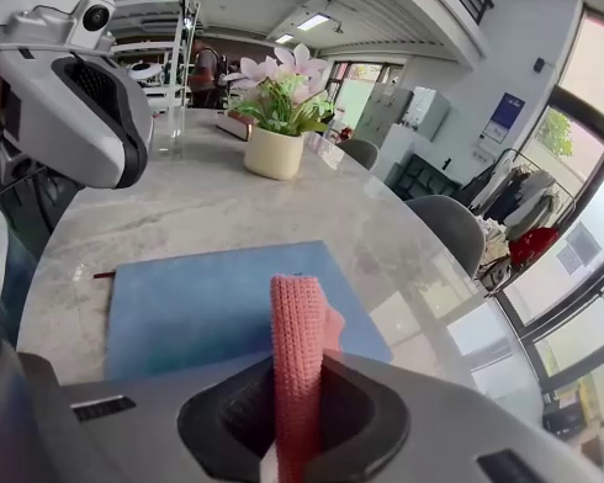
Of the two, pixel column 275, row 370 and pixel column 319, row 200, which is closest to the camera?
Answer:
pixel column 275, row 370
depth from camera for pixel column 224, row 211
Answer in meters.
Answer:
0.228 m
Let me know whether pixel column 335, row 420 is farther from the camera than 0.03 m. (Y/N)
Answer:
Y
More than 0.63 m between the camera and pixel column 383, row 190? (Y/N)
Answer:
N
